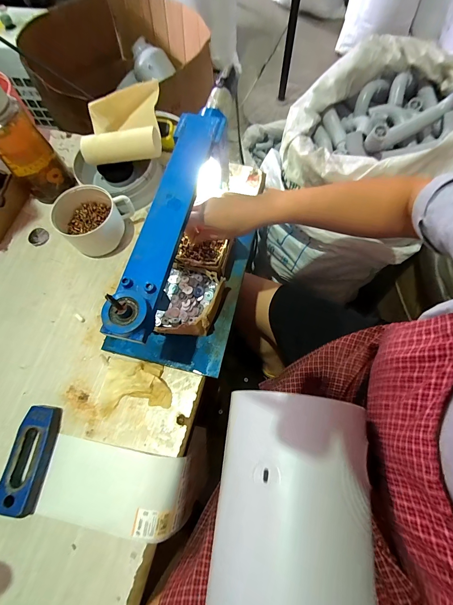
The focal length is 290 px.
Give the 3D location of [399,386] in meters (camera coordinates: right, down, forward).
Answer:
(0.177, 0.086, 0.296)

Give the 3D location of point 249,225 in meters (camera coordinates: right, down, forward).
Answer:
(0.035, -0.115, 0.435)

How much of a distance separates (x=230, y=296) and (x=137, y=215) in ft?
0.872

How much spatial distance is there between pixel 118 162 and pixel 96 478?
0.553 m

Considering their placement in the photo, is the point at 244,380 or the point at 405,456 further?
the point at 244,380

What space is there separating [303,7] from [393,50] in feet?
6.705

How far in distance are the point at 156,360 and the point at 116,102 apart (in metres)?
0.505

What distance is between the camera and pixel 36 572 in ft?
1.298

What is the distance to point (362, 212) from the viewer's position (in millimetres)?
409

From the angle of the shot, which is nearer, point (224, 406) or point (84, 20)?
point (224, 406)

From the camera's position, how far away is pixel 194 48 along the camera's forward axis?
108.4cm

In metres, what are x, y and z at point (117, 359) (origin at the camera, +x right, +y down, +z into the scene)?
(-0.181, 0.095, 0.480)

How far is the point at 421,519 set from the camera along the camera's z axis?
0.785ft

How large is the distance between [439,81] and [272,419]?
71.9cm

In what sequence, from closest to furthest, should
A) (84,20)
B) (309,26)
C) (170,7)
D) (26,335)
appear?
(26,335) → (170,7) → (84,20) → (309,26)

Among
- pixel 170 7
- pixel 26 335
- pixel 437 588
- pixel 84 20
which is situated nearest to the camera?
pixel 437 588

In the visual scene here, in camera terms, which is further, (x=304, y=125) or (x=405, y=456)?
(x=304, y=125)

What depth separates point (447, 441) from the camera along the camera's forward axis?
209 millimetres

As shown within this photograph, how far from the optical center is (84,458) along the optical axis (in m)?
0.436

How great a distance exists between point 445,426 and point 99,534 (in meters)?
0.453

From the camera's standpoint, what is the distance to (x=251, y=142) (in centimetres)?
123.1

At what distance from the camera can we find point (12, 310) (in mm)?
530

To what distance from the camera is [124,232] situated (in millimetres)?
569
